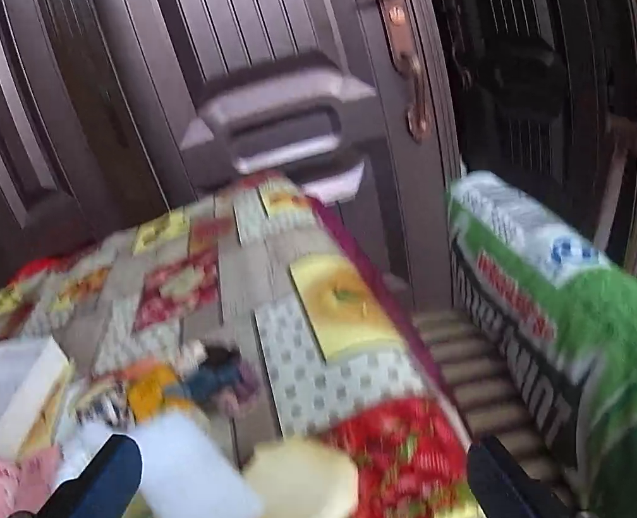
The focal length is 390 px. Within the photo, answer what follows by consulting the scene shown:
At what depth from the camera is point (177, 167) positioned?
0.951 meters

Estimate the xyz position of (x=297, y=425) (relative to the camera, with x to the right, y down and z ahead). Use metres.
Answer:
(-0.015, 0.120, 0.263)

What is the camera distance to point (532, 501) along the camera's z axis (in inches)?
2.60

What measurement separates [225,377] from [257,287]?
6.47 inches

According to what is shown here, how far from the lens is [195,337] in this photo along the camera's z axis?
38.8 cm

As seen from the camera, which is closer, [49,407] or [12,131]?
[49,407]

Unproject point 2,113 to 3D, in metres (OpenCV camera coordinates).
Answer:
(-0.844, -0.450, 0.751)

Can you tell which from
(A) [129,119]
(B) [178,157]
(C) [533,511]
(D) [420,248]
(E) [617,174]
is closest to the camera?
(C) [533,511]

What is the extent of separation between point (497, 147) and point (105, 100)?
1.701 m

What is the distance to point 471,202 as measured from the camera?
553 millimetres

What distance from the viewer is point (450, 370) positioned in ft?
1.634

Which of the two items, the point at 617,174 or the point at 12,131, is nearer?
the point at 617,174

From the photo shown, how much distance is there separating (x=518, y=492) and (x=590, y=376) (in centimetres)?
29.3

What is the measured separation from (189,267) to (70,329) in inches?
8.13

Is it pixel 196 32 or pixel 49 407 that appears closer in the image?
pixel 49 407

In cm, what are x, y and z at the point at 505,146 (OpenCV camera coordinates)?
(90.3, -57.8, 168.9)

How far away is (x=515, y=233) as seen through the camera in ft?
1.497

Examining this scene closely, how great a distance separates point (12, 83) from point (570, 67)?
186.0 centimetres

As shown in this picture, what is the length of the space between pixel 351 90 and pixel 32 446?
3.223 ft

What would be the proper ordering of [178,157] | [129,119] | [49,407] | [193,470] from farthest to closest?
1. [178,157]
2. [129,119]
3. [49,407]
4. [193,470]

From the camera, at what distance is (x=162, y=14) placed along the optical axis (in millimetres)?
765

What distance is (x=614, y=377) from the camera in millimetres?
252

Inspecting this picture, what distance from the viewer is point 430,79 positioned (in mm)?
930
